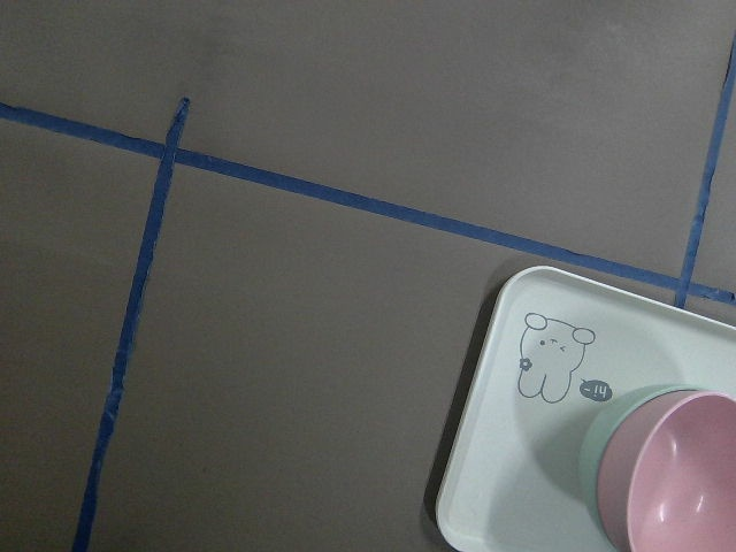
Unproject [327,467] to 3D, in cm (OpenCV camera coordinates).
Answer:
(-3.0, 13.7, 38.9)

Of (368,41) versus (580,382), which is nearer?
(368,41)

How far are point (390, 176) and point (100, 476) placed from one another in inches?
11.35

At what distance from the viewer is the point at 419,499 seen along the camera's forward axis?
401mm

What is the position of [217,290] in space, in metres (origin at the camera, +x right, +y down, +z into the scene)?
(-0.104, 0.008, 0.369)

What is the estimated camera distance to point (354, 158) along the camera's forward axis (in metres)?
0.38

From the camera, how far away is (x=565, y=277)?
1.306 feet

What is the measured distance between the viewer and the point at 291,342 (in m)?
0.38

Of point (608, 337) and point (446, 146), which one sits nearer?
point (446, 146)

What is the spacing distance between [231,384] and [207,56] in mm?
224

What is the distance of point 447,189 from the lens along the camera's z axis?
39.1 centimetres

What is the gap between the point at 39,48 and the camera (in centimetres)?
34.3

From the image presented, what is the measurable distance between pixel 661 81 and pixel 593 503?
12.54 inches

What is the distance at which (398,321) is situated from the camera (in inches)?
15.39

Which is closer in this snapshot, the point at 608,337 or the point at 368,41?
the point at 368,41

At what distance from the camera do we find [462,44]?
0.39m

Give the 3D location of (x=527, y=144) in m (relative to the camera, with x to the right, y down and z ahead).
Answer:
(0.118, -0.100, 0.398)

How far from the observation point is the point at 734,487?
15.23 inches

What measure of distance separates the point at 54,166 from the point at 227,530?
275 millimetres

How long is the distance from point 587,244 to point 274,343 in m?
0.25

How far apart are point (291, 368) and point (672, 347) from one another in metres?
0.30
